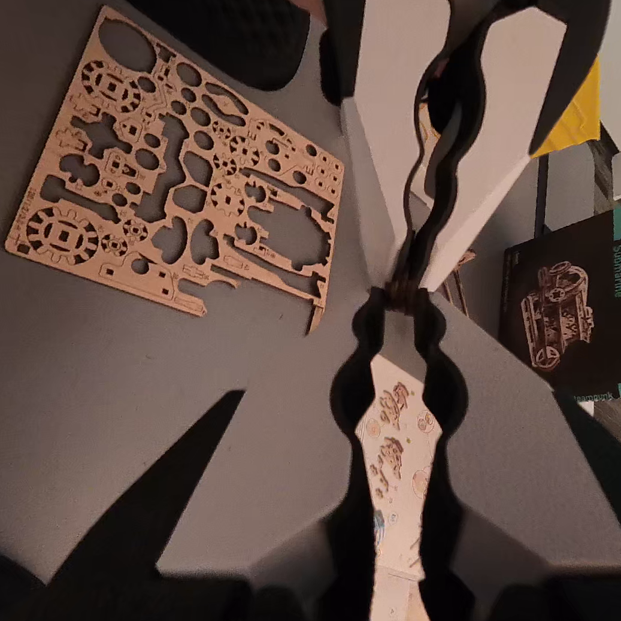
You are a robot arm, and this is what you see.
<question>Is the paper leaflet at [396, 475] in excess of 20 cm from the lens?
A: Yes
B: No</question>
<answer>A</answer>
<question>When you look at this picture and think about how far things are from the camera, which would you say is nearer, the black model box at [590, 307] or the wooden part sheet at [166, 183]?
A: the black model box
B: the wooden part sheet</question>
<answer>B</answer>
<question>How far do you reckon the black model box at [590, 307] is from the wooden part sheet at [166, 183]?
A: 59.8 cm
B: 37.4 cm</question>
<answer>B</answer>
<question>what is distance of the surface at [442, 402] to the camera
A: 5.2 cm
B: 9.9 cm</question>
<answer>B</answer>
<question>For this image, is the camera closer to the surface at [532, 398] or not, when compared with the surface at [153, 305]?
A: Yes
B: No</question>
<answer>A</answer>
